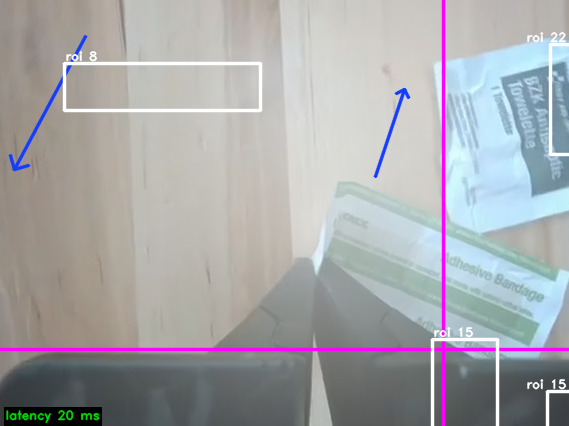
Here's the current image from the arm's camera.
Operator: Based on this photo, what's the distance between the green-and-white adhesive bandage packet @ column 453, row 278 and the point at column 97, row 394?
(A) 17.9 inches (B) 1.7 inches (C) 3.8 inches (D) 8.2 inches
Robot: C
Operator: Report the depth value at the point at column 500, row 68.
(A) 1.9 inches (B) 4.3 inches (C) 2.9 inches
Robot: B
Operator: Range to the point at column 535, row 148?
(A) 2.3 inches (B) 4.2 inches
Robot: B
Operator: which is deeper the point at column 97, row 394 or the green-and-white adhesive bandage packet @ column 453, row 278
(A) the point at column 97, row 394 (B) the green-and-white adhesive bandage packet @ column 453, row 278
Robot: B
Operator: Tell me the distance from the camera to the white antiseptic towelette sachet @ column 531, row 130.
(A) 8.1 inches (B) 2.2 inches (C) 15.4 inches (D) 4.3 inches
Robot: D
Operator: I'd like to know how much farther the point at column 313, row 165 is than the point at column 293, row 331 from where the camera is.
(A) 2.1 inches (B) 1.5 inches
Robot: B
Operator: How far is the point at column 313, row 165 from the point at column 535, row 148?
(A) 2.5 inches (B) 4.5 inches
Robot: A
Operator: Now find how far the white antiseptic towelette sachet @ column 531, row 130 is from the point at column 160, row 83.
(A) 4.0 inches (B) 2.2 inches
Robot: A
